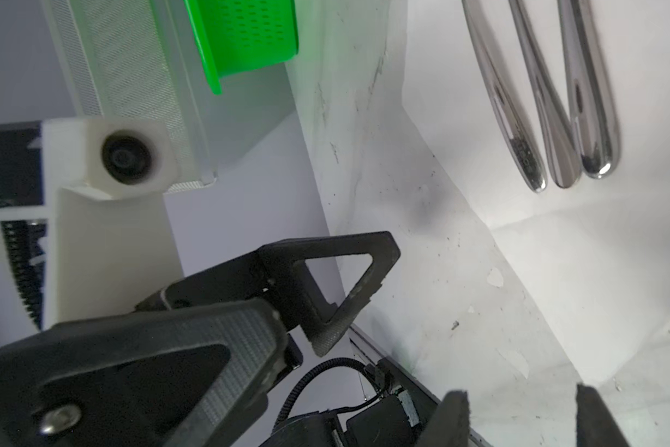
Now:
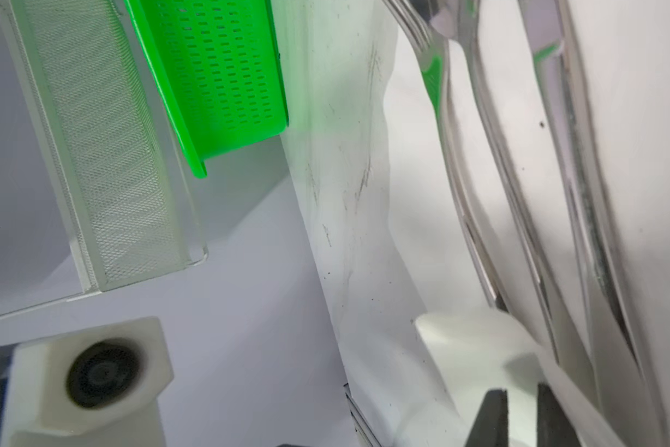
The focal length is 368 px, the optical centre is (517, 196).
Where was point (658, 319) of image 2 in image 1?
[614, 44]
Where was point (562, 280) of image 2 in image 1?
[549, 56]
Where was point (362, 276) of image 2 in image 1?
[371, 173]
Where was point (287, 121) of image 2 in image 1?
[296, 48]
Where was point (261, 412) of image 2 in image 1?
hidden
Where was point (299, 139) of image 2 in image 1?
[308, 61]
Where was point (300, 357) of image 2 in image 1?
hidden
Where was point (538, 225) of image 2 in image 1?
[532, 18]
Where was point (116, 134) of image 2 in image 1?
[136, 47]
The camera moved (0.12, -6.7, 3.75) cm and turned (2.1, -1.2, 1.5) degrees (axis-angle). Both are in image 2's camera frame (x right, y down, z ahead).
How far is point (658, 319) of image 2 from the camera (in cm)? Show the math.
In image 1: (614, 44)
Lens distortion: small, but non-square pixels can throw off triangulation
Estimated depth ≈ 8.1 cm
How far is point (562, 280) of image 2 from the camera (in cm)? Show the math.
In image 1: (549, 56)
Lens distortion: small, but non-square pixels can throw off triangulation
Estimated depth ≈ 10.4 cm
